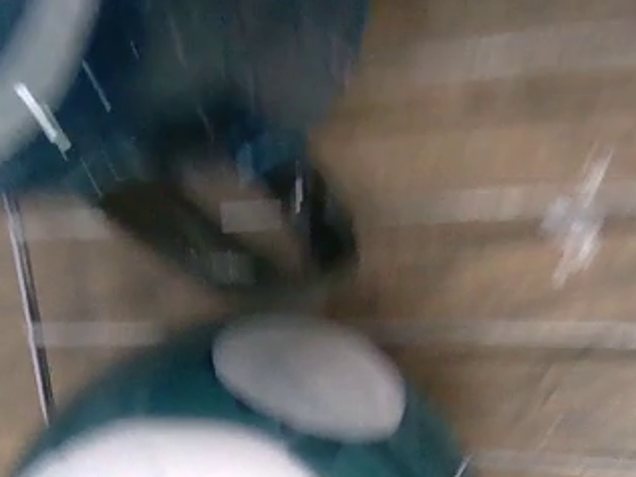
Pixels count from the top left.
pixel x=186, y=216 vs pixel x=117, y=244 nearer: Pixel x=186, y=216
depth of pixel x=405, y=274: 0.211 meters
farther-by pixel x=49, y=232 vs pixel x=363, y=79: 0.038 meters
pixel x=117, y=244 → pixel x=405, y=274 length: 0.088 meters
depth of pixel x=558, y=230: 0.197 meters
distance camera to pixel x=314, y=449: 0.151 meters
